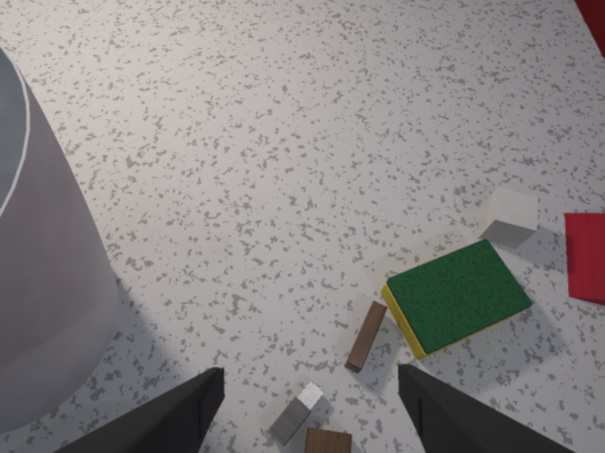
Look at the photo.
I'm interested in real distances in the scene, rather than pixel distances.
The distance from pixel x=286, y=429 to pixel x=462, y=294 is 0.15 metres.
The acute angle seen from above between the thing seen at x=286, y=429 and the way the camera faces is 36°.
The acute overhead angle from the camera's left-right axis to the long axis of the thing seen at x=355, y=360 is 63°.
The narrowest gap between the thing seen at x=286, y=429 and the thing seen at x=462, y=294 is 0.07 metres.
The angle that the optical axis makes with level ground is 61°.
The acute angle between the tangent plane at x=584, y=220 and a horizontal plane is 24°.
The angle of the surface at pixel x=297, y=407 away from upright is 89°.
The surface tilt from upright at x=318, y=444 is 90°.
